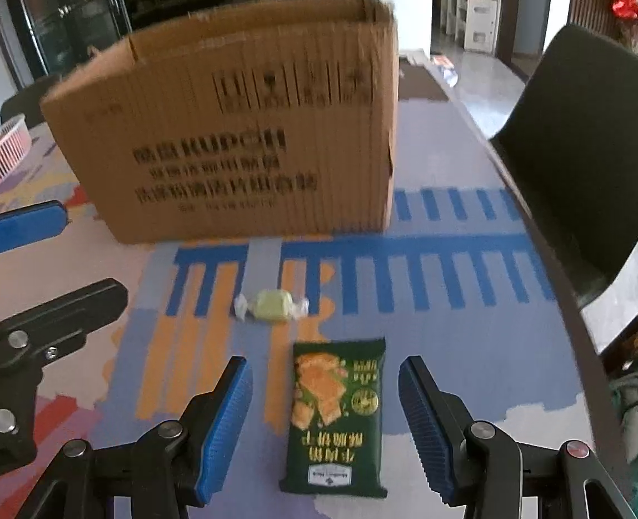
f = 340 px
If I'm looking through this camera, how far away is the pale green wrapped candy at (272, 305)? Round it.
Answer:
21 cm
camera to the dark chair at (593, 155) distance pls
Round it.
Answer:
44 cm
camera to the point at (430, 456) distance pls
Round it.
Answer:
8 cm
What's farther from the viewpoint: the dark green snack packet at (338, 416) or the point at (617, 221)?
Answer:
The point at (617, 221)
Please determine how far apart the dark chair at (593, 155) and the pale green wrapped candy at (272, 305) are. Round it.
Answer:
60 cm
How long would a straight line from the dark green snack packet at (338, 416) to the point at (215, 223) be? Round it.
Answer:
16 cm
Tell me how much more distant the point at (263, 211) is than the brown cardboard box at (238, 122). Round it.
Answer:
6 cm
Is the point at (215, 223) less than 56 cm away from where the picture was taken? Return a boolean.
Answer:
True
